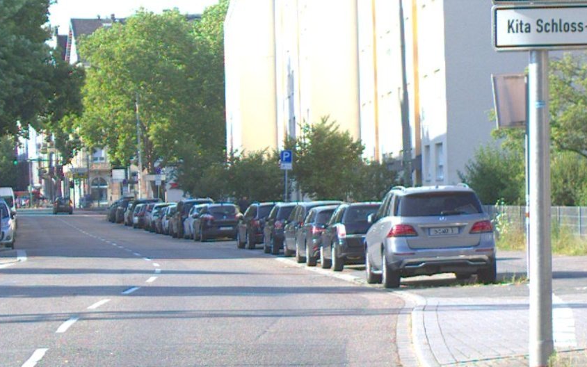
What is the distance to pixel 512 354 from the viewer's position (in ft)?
69.1

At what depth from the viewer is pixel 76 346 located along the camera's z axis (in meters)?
23.4

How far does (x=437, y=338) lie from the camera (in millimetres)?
23343

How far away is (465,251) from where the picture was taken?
4048cm

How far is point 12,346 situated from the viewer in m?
23.8

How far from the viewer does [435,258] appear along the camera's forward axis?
134 feet
